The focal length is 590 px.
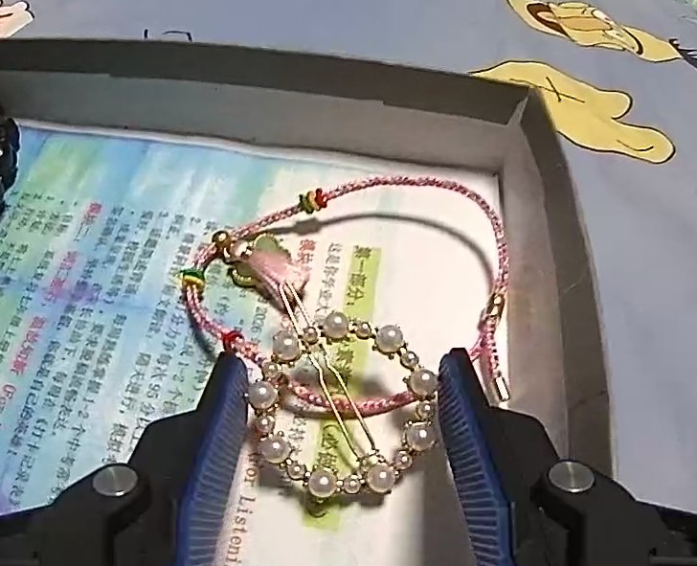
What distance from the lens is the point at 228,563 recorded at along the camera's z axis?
11.1cm

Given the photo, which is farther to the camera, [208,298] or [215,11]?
[215,11]

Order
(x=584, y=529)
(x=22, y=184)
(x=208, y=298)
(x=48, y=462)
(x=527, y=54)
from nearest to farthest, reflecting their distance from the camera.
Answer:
(x=584, y=529)
(x=48, y=462)
(x=208, y=298)
(x=22, y=184)
(x=527, y=54)

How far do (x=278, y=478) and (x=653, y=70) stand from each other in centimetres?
32.4

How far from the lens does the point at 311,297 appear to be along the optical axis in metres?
0.159

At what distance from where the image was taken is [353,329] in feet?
0.497

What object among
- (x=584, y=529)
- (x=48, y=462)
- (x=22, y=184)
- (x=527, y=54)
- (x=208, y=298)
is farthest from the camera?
(x=527, y=54)

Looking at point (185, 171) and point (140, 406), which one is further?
point (185, 171)

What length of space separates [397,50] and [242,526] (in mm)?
233

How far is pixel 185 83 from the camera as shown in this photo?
17.8cm

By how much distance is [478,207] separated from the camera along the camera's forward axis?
185 millimetres

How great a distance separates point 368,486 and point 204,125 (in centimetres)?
12.9

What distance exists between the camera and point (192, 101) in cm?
18.3

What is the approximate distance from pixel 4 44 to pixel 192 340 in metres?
0.132

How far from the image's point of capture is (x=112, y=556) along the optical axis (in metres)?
0.067

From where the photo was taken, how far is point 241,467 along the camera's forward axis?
0.126m

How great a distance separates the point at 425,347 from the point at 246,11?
8.81 inches

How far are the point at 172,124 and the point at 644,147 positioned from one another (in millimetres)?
202

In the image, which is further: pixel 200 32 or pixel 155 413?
pixel 200 32

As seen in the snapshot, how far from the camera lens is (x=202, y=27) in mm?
268

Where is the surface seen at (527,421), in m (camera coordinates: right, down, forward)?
(0.030, 0.024, 0.096)

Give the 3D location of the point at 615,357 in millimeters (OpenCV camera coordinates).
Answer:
(77, 23, 158)

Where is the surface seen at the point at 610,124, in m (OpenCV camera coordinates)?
(0.123, -0.071, 0.248)
